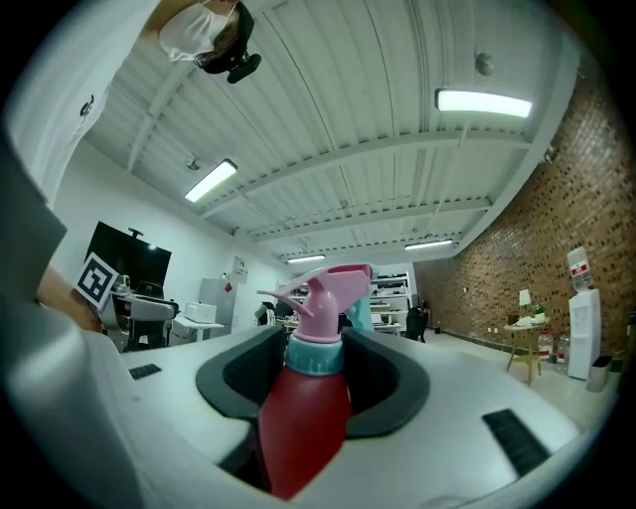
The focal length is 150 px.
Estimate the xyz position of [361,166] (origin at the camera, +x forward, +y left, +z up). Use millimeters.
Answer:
(1903, -662, 1214)

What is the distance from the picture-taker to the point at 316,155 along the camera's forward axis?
1780 mm

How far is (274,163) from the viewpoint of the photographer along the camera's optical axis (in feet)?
6.231

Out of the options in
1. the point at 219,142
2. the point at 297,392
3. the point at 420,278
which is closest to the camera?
the point at 297,392

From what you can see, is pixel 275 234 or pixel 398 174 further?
pixel 275 234

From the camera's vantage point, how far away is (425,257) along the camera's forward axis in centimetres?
400.8

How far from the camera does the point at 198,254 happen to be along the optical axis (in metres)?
2.629

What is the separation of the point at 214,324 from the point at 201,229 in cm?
205.9

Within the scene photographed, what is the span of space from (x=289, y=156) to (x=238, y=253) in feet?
8.624

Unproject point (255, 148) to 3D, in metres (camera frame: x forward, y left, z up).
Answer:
(1.658, 0.760, 1.353)

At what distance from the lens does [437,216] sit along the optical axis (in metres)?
2.694

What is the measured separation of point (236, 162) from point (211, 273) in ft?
7.518

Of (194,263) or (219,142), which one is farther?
(194,263)

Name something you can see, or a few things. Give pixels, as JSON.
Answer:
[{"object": "bottle", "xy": [304, 408]}]

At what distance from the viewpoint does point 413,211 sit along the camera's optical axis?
2.553 meters

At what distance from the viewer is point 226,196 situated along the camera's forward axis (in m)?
2.449

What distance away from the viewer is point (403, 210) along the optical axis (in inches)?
103.68

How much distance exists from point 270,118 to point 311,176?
3.241 ft
